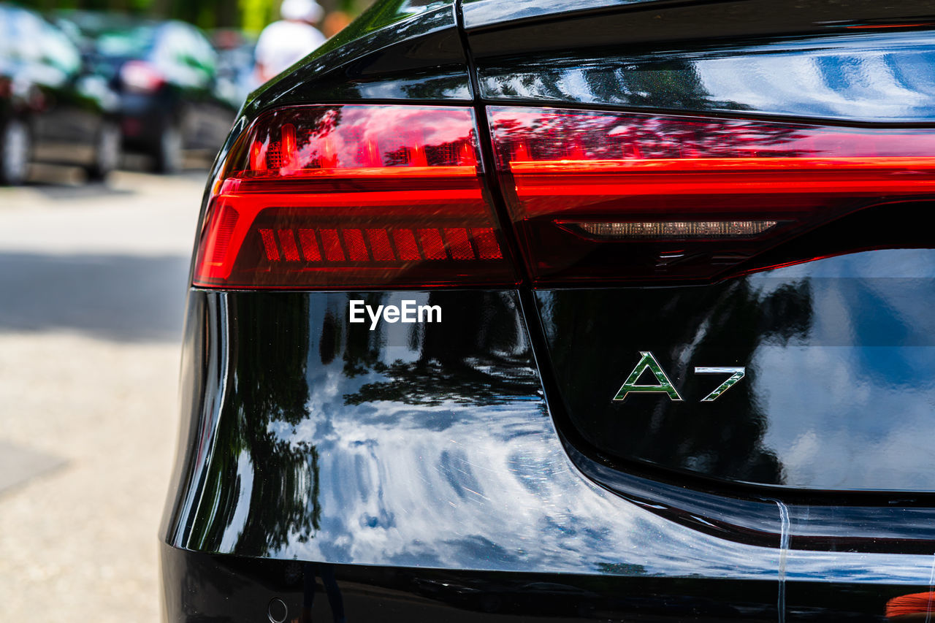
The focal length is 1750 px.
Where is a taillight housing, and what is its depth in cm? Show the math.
Position in the image: (353, 203)
Opposite edges: (207, 209), (485, 197)
Apparent size = √((485 − 207)² + (209 − 197)²) = 278 px
Real size ≈ 20.2 cm
Distance from the camera = focal length × real size ÷ apparent size = 1750 × 20.2 ÷ 278 = 127.2 cm
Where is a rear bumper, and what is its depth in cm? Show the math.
Position in the image: (437, 596)
Opposite edges: (166, 586), (773, 600)
Apparent size = √((773 − 166)² + (600 − 586)²) = 607 px
Real size ≈ 42.9 cm
Distance from the camera = focal length × real size ÷ apparent size = 1750 × 42.9 ÷ 607 = 123.7 cm
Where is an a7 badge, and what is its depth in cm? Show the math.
Position in the image: (668, 383)
Opposite edges: (624, 382), (743, 376)
Apparent size = √((743 − 624)² + (382 − 376)²) = 119 px
Real size ≈ 8.6 cm
Distance from the camera = focal length × real size ÷ apparent size = 1750 × 8.6 ÷ 119 = 126.5 cm
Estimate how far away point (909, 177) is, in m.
1.19
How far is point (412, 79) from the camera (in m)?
1.26
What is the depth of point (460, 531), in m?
1.23
